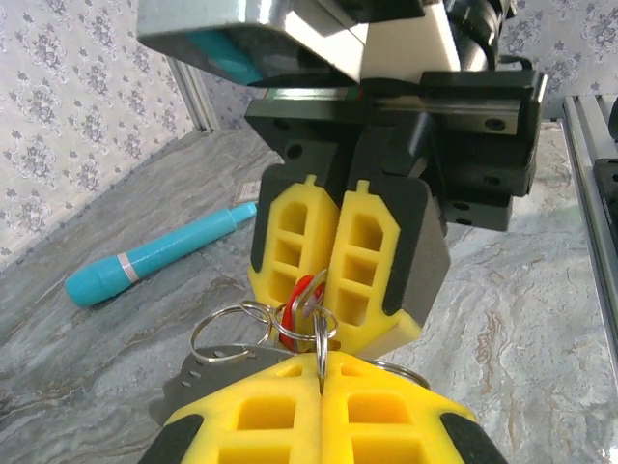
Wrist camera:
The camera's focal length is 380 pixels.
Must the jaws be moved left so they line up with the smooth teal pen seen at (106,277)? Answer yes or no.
Yes
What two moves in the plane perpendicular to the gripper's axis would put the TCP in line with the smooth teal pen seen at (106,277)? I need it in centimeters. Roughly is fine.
left: 23 / down: 15
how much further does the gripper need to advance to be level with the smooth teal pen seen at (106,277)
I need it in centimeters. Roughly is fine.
28
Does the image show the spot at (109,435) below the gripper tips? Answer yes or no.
Yes
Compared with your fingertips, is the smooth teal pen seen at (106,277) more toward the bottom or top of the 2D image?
Top
